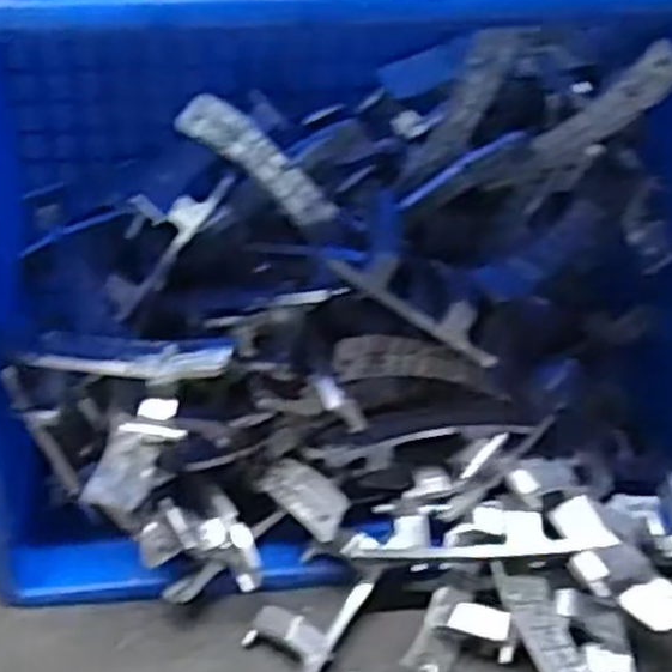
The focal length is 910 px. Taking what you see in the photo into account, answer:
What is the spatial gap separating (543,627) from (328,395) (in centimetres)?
20.3

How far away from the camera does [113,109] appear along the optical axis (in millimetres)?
717

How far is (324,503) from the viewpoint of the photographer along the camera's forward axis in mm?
589

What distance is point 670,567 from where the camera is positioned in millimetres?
666

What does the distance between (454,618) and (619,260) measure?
30.9cm

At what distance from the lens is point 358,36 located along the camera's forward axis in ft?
2.361

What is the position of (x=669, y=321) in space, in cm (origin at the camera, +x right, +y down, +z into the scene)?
(24.5, -0.9, 71.4)

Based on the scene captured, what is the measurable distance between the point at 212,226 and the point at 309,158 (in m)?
0.082

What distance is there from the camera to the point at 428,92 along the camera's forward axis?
2.282ft

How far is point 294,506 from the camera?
59.6cm

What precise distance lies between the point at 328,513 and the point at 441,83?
32.7cm

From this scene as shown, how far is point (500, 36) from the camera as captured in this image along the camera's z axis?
0.621m

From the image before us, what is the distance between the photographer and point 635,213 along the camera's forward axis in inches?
27.99

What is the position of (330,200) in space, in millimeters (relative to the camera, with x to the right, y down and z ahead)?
(-7, -96, 660)

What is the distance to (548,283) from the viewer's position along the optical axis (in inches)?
30.08

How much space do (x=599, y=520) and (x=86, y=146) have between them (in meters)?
0.473

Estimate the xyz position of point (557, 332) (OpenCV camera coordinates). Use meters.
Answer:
(0.177, -0.001, 0.768)
